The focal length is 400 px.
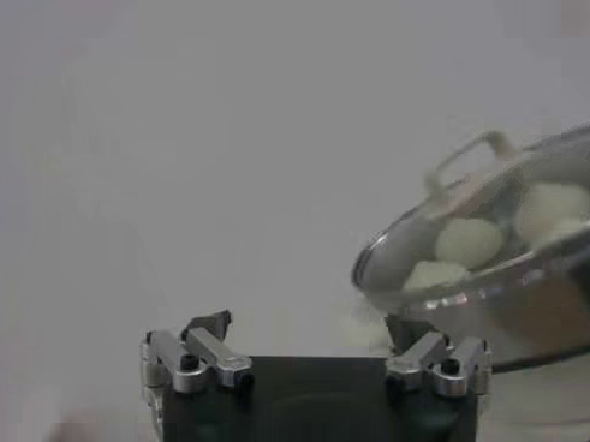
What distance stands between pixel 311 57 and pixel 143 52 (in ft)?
0.898

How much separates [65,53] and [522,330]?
0.715m

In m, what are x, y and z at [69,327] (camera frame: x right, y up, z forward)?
(-0.367, -0.172, 0.635)

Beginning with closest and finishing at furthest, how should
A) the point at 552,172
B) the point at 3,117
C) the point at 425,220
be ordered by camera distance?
1. the point at 552,172
2. the point at 425,220
3. the point at 3,117

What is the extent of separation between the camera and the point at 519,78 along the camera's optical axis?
0.684 metres

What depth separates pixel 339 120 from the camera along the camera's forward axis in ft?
2.239

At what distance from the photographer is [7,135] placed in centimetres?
61.9

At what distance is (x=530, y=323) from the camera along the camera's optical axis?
0.822ft

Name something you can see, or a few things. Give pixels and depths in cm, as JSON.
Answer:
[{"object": "steamer", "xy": [556, 276], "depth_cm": 24.0}]

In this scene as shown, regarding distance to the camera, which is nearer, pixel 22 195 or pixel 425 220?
pixel 425 220

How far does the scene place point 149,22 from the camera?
0.631 m

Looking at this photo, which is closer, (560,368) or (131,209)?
(560,368)

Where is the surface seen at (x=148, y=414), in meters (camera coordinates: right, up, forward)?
(-0.245, -0.324, 0.654)

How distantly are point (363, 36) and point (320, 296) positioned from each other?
444mm

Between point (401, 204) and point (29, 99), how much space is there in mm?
638

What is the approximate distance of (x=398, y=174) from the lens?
2.291 feet

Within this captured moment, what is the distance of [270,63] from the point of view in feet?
2.154

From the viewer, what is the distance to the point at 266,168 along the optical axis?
2.201 ft
